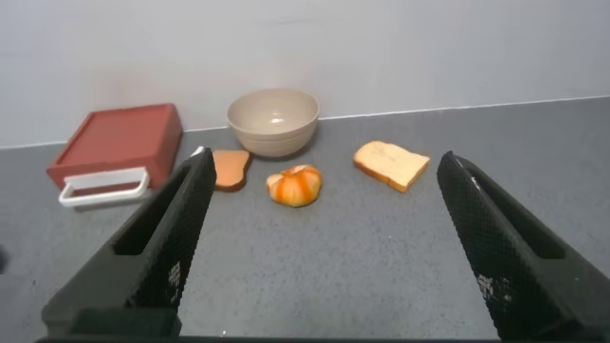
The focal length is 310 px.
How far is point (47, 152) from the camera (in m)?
0.74
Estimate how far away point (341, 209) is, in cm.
55.8
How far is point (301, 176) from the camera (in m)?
0.56
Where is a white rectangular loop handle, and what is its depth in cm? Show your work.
Position in the image: (130, 175)
Edge pixels: (61, 192), (149, 181)
Apparent size = sqrt((149 - 61)**2 + (192 - 181)**2) = 89 px
Real size ~ 15.9 cm
Depth = focal length * real size / apparent size = 310 * 15.9 / 89 = 55.4 cm
